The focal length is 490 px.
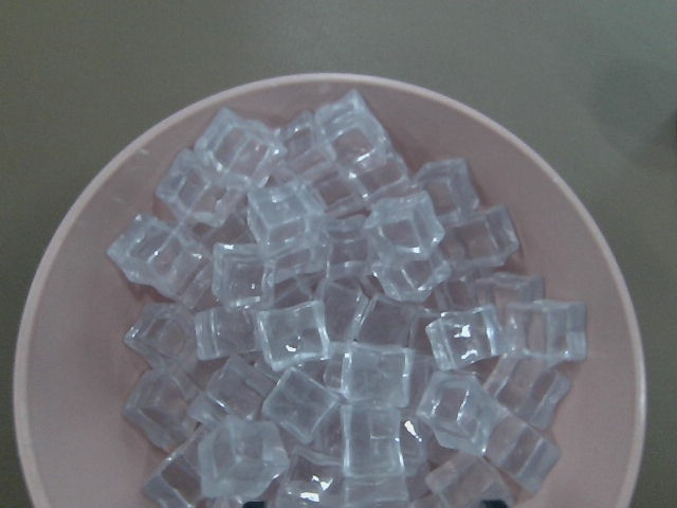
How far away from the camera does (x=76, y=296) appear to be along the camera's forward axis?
16.4 cm

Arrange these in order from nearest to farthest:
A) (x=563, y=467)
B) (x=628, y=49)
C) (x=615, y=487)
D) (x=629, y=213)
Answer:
(x=615, y=487) → (x=563, y=467) → (x=629, y=213) → (x=628, y=49)

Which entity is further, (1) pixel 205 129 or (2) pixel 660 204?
(2) pixel 660 204

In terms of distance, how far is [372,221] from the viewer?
198 mm

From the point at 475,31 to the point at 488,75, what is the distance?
0.108 feet

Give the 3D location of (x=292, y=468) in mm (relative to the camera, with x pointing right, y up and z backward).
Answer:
(-18, -82, -191)

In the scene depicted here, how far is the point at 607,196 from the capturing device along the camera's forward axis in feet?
0.967

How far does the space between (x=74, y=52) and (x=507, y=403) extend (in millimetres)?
290

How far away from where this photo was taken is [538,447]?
0.631ft

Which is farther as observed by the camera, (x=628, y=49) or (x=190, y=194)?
(x=628, y=49)

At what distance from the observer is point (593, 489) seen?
0.574ft

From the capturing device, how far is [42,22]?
0.280 metres

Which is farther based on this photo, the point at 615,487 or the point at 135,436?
the point at 135,436

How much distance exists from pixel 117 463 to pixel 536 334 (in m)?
0.165

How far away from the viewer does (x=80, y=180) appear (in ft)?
0.848

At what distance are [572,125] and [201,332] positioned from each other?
0.254 m

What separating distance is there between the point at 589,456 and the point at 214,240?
16.3 centimetres

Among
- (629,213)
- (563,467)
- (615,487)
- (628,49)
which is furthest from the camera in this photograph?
(628,49)

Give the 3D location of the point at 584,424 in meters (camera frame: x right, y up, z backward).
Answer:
(0.093, -0.064, -0.186)

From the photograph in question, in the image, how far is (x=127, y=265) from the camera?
17.7 cm

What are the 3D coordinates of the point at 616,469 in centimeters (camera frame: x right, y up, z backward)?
(9.6, -7.4, -17.0)

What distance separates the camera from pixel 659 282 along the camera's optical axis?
28.4 centimetres

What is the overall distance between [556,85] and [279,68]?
0.572 ft
